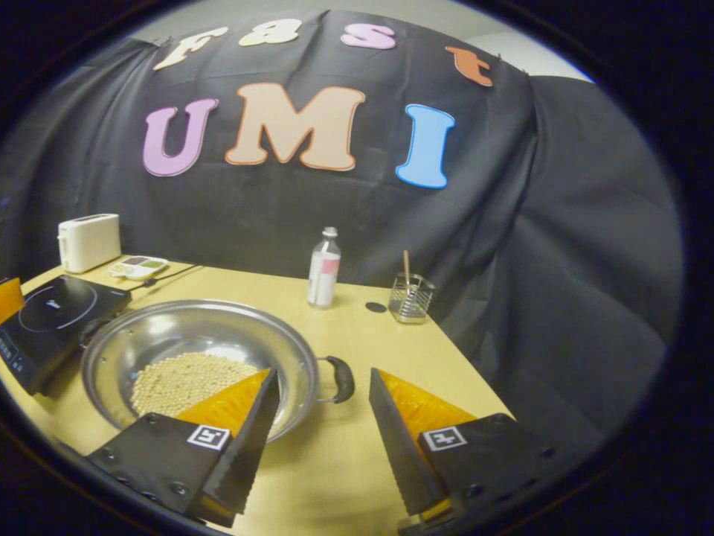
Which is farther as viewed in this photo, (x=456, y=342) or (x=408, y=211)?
(x=456, y=342)

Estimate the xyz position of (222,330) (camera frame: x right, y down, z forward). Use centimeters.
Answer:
(-19.4, 10.4, 29.4)

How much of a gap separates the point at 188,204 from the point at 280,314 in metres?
0.476

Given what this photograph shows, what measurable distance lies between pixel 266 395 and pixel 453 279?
769 mm

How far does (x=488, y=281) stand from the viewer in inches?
30.53

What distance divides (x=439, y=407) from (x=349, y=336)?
37.5 cm

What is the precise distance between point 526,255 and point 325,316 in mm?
686

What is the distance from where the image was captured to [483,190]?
635mm

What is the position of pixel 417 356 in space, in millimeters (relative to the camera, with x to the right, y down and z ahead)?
(118, 186, 412)

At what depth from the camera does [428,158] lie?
0.600 meters

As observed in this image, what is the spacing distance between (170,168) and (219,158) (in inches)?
7.11

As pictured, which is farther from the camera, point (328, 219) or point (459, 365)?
point (328, 219)

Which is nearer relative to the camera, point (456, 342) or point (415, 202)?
point (415, 202)

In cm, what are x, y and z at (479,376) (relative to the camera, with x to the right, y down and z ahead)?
(23.6, 22.4, 36.0)

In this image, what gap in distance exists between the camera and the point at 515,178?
0.627m

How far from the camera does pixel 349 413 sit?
0.253 metres

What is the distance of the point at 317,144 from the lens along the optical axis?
1.804 ft

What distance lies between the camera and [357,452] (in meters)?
0.189

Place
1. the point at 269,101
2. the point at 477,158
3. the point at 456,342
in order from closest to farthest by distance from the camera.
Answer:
the point at 269,101, the point at 477,158, the point at 456,342

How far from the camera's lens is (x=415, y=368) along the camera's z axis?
1.227 feet

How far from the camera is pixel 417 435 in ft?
0.228

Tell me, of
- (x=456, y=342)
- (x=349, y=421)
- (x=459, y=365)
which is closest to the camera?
(x=349, y=421)

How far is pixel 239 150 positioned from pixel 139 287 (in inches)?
18.84
